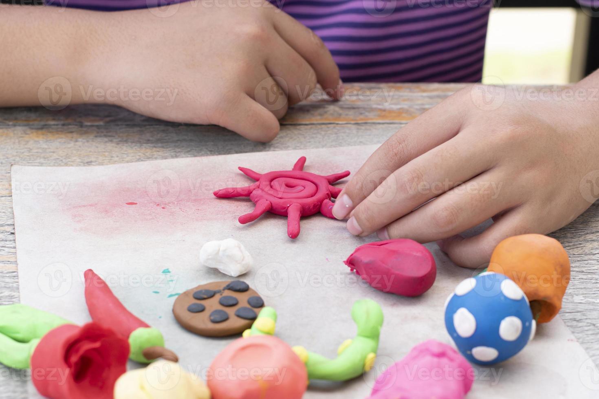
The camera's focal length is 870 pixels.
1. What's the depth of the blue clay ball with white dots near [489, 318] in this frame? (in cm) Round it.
30
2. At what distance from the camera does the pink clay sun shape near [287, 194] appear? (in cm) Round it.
42
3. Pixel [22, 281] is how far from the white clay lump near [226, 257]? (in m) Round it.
0.08
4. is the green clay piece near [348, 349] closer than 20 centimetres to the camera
no
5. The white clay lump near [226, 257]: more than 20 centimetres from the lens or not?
yes
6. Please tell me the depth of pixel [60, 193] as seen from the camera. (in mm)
426
